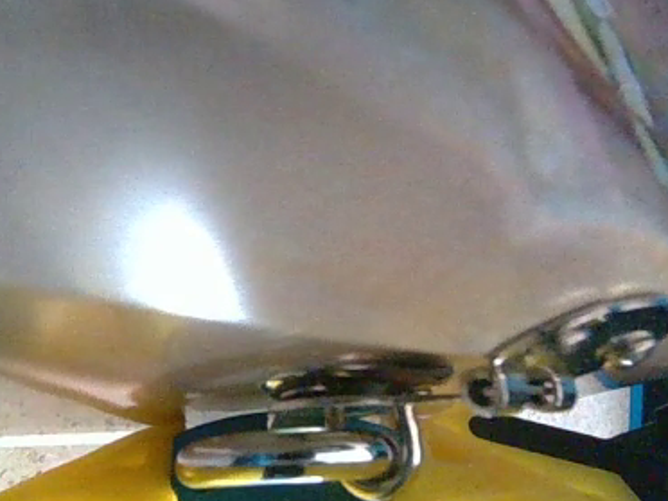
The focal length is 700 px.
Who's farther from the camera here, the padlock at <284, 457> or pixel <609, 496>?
pixel <609, 496>
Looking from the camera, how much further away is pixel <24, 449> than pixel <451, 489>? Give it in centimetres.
9.7 cm
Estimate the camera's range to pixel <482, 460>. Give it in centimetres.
7.4 cm
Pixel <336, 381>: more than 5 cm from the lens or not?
yep
